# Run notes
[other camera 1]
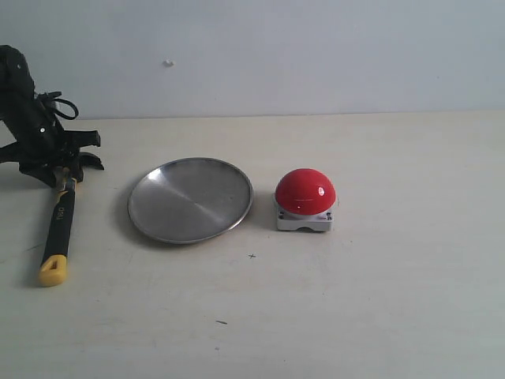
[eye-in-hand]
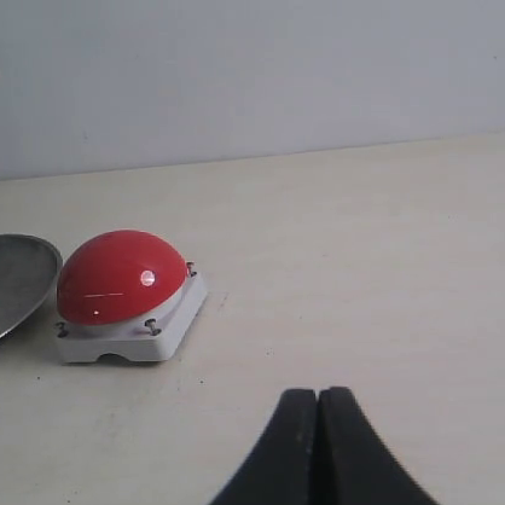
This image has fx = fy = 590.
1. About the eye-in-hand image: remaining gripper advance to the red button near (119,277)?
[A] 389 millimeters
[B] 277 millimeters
[B] 277 millimeters
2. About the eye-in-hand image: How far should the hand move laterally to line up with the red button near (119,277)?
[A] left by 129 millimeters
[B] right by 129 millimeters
[A] left by 129 millimeters
